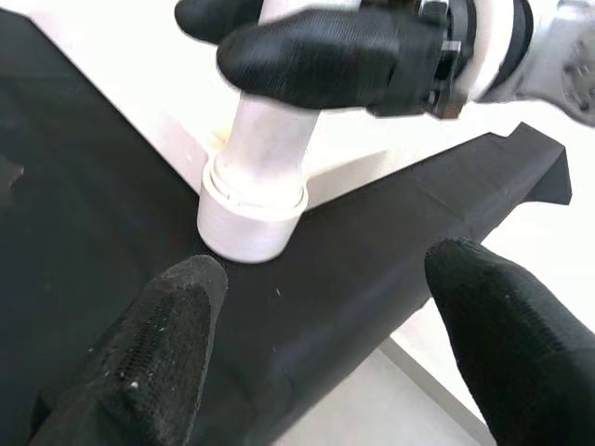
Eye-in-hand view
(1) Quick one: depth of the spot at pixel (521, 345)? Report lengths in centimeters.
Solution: Approximately 6.5 centimeters
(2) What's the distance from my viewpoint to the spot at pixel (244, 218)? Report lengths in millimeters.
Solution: Approximately 183 millimeters
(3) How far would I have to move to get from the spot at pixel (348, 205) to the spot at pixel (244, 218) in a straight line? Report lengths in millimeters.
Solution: Approximately 125 millimeters
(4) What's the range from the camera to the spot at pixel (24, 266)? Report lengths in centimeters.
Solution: Approximately 16.6 centimeters
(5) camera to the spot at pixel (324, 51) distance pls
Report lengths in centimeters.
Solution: Approximately 9.6 centimeters
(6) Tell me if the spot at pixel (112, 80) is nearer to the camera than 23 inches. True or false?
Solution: True
